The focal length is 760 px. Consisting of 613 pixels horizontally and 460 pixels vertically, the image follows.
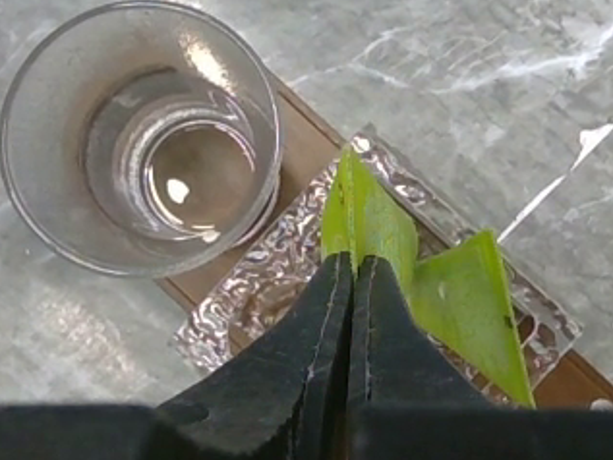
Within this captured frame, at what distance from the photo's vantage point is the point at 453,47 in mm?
362

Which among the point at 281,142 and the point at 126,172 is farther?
the point at 126,172

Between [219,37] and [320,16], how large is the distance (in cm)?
14.4

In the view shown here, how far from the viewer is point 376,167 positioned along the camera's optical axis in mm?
253

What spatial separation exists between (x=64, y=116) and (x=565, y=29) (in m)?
0.240

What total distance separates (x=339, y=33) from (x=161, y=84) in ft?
0.383

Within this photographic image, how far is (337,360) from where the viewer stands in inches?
3.77

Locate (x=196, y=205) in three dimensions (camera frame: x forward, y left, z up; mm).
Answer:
(335, 47, 11)

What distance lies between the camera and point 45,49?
230 mm

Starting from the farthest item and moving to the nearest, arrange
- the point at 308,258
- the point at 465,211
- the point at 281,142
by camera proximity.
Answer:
the point at 465,211, the point at 308,258, the point at 281,142

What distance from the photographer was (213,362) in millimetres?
254

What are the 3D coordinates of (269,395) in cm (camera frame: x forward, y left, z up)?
(8.3, 0.4, -1.8)

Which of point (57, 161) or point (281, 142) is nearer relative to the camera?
point (281, 142)

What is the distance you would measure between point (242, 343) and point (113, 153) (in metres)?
0.088

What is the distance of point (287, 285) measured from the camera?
25.2cm

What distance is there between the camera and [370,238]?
151mm

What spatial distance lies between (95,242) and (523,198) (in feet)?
0.670

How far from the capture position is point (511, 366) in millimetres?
181

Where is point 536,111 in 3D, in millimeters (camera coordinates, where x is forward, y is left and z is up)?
(359, -112, 58)

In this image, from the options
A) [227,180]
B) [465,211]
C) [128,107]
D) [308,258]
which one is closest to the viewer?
[308,258]

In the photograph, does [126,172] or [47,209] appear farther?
[126,172]

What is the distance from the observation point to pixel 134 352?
1.184 ft

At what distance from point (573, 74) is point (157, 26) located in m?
0.214
